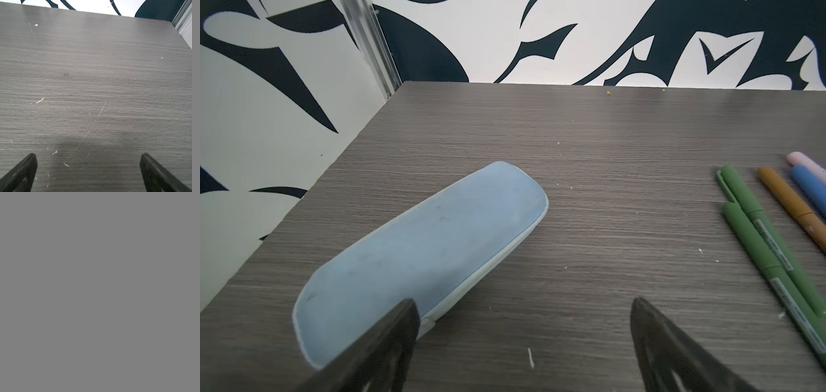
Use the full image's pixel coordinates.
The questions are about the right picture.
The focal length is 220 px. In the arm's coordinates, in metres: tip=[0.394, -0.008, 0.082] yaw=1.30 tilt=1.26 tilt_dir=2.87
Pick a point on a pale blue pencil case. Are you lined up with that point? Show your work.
Pale blue pencil case: pixel (420, 250)
Where the gripper would land, going straight down: (519, 349)
Offset right in the picture ≈ -0.066 m
Offset up in the picture ≈ 0.045 m
Picture right, in the arm's axes = (cos(yaw), sin(yaw)) = (cos(1.30), sin(1.30)) = (0.267, 0.964)
Picture up, in the arm's axes = (-sin(yaw), cos(yaw)) = (-0.964, 0.267)
Move = offset right · picture right + offset up · picture up = -0.066 · (0.267, 0.964) + 0.045 · (-0.964, 0.267) = (-0.061, -0.052) m
Target = tip + move = (0.394, -0.008) + (-0.061, -0.052) = (0.333, -0.060) m
Length of the move = √((-0.061)² + (-0.052)²) = 0.080 m
Lined up (within 0.02 m)? 0.080 ≥ 0.02, so no
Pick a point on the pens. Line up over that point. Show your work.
Pens: pixel (768, 244)
Where the gripper would land, going straight down: (519, 349)
Offset right in the picture ≈ 0.211 m
Offset up in the picture ≈ 0.069 m
Picture right, in the arm's axes = (cos(yaw), sin(yaw)) = (cos(1.30), sin(1.30)) = (0.267, 0.964)
Picture up, in the arm's axes = (-sin(yaw), cos(yaw)) = (-0.964, 0.267)
Move = offset right · picture right + offset up · picture up = 0.211 · (0.267, 0.964) + 0.069 · (-0.964, 0.267) = (-0.010, 0.222) m
Target = tip + move = (0.394, -0.008) + (-0.010, 0.222) = (0.384, 0.214) m
Length of the move = √((-0.010)² + 0.222²) = 0.222 m
Lined up before moving (within 0.02 m)? 0.222 ≥ 0.02, so no
